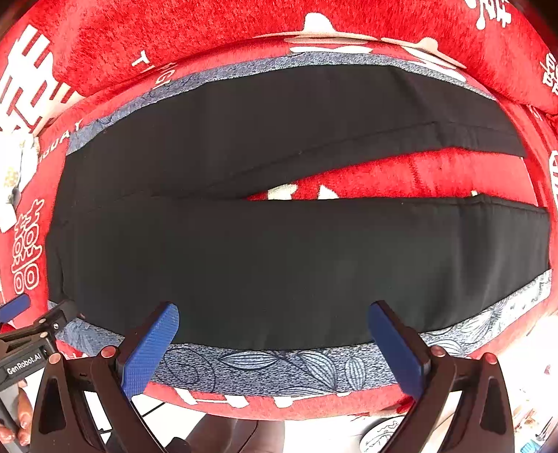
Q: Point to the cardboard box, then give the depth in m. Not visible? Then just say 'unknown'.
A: unknown
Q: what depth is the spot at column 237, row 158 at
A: Roughly 0.230m
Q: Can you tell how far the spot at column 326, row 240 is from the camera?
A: Roughly 0.193m
